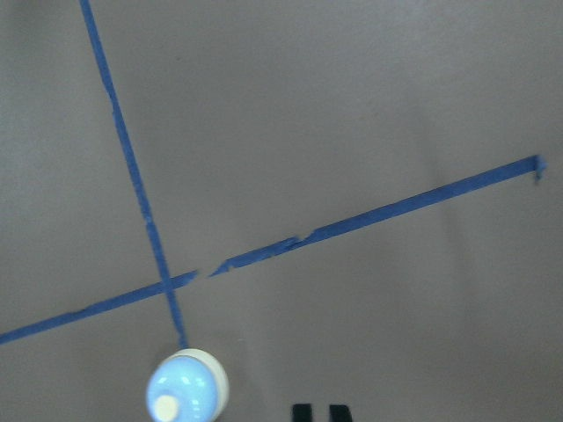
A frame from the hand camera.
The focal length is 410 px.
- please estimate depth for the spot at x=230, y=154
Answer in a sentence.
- The spot at x=230, y=154 has a depth from the camera of 13.5in.
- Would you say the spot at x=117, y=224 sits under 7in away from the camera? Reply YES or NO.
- NO
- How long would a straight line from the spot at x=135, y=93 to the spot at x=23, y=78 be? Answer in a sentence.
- In the real scene, the spot at x=135, y=93 and the spot at x=23, y=78 are separated by 5.2in, point to point.
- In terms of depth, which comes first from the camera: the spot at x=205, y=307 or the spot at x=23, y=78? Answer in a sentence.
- Of the spot at x=205, y=307 and the spot at x=23, y=78, the lower depth value goes to the spot at x=205, y=307.
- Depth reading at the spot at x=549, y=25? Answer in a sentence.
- The distance between the lens and the spot at x=549, y=25 is 11.0in.
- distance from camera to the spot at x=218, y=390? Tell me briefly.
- The camera is separated from the spot at x=218, y=390 by 12.8in.
